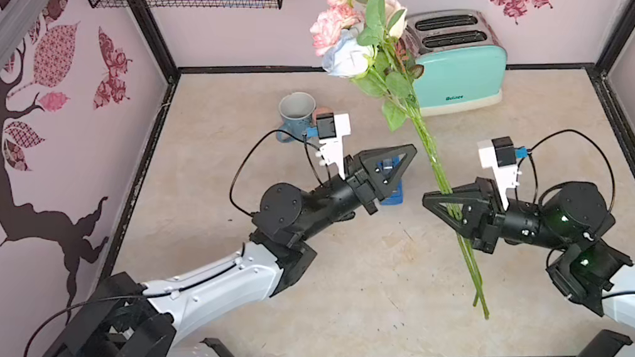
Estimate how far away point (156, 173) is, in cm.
102.4
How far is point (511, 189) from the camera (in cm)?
62.1
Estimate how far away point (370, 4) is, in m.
0.517
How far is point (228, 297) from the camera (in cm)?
53.0
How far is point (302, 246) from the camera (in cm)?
62.6
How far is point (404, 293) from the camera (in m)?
0.863
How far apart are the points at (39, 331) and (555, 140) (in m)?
0.601
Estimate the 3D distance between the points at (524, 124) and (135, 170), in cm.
94.6
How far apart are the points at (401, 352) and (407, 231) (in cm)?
22.3
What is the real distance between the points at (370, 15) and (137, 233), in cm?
72.8
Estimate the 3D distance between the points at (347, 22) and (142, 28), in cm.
75.1
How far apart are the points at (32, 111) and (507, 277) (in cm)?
90.0
